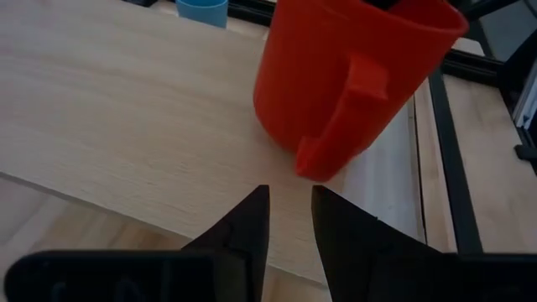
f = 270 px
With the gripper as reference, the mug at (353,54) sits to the right.
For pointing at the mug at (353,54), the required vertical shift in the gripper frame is up.
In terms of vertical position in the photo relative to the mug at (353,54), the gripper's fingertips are further down.
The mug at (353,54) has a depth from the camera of 0.11 m.
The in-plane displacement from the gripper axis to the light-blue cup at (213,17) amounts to 0.09 m to the left and 0.11 m up.
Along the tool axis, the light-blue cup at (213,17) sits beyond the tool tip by 0.34 m.
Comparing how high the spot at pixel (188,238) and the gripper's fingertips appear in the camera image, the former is lower.
